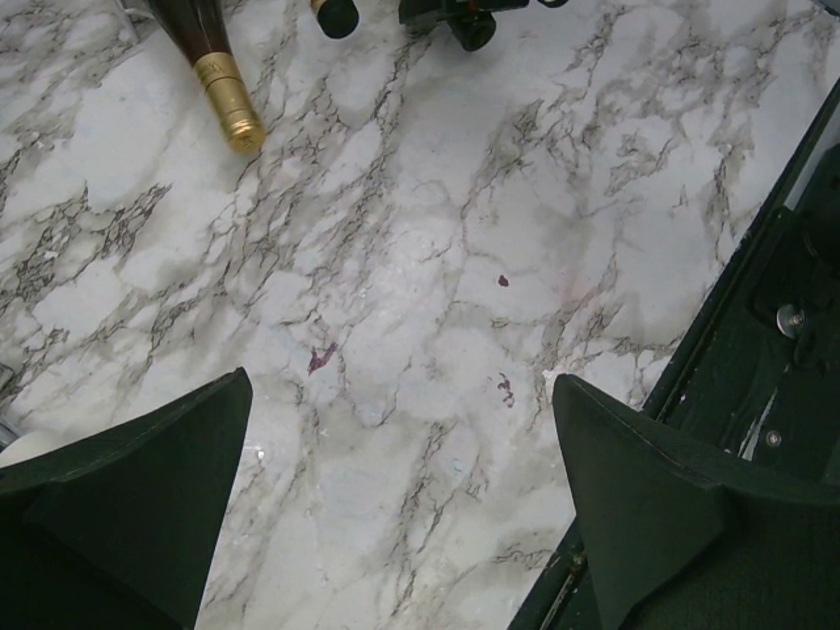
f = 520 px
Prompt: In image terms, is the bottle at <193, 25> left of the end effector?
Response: Yes

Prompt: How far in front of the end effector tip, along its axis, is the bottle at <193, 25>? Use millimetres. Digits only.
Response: 303

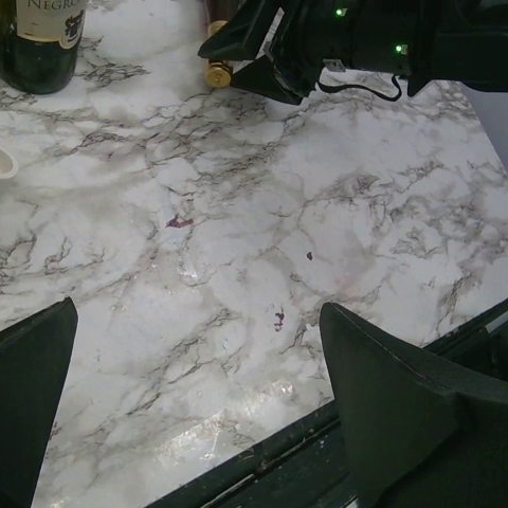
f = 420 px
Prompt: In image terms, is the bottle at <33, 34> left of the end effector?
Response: Yes

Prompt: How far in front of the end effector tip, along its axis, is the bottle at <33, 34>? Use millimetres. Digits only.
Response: 245

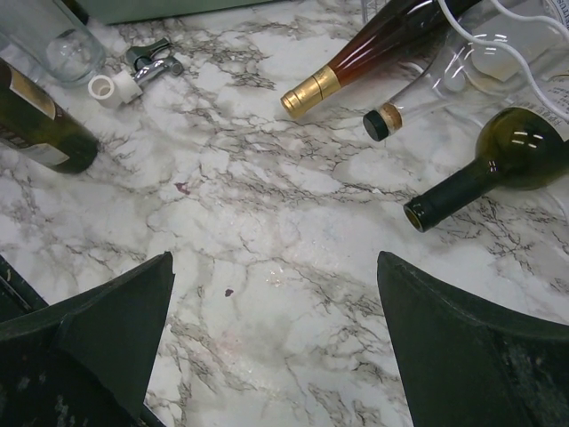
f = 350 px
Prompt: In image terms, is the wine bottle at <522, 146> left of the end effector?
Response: No

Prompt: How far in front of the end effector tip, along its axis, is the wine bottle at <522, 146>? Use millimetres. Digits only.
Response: 137

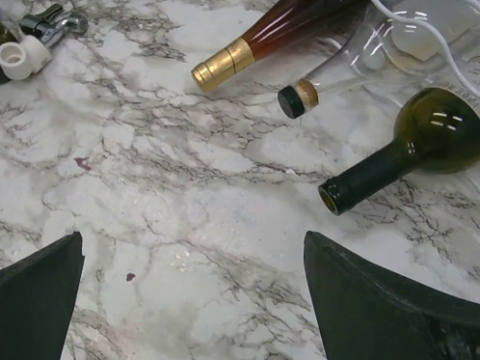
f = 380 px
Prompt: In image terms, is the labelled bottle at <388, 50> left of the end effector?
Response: No

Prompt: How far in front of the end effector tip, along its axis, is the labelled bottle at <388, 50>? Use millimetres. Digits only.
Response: 273

